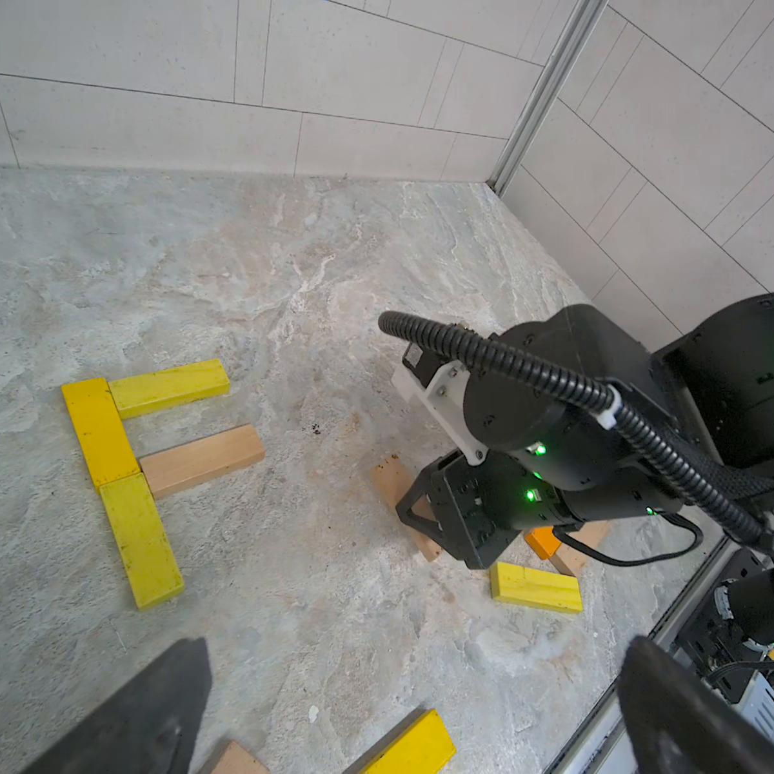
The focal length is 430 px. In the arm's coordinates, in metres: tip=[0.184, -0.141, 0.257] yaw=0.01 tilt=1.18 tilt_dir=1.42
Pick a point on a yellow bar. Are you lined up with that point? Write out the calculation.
Yellow bar: pixel (111, 460)
Where the gripper would land if lowered vertically: (271, 734)
Offset right in the image ~ -0.145 m
Offset up in the image ~ 0.146 m
Image right, in the arm's axes = (cos(yaw), sin(yaw)) = (cos(0.01), sin(0.01)) = (1.000, 0.010)
Image up, in the arm's axes = (-sin(yaw), cos(yaw)) = (-0.010, 1.000)
Move = offset right * image right + offset up * image up = -0.145 * (1.000, 0.010) + 0.146 * (-0.010, 1.000) = (-0.146, 0.145) m
Target = tip + move = (0.184, -0.141) + (-0.146, 0.145) = (0.038, 0.004) m
Length of the move = sqrt((-0.146)**2 + 0.145**2) = 0.206 m
Lined up (within 0.02 m)? 0.206 >= 0.02, so no
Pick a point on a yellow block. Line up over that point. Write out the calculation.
Yellow block: pixel (158, 391)
Where the gripper would land if lowered vertically: (271, 734)
Offset right in the image ~ -0.136 m
Offset up in the image ~ 0.211 m
Image right, in the arm's axes = (cos(yaw), sin(yaw)) = (cos(0.01), sin(0.01)) = (1.000, 0.010)
Image up, in the arm's axes = (-sin(yaw), cos(yaw)) = (-0.010, 1.000)
Move = offset right * image right + offset up * image up = -0.136 * (1.000, 0.010) + 0.211 * (-0.010, 1.000) = (-0.138, 0.210) m
Target = tip + move = (0.184, -0.141) + (-0.138, 0.210) = (0.046, 0.069) m
Length of the move = sqrt((-0.138)**2 + 0.210**2) = 0.251 m
Lined up before moving (within 0.02 m)? 0.251 >= 0.02, so no
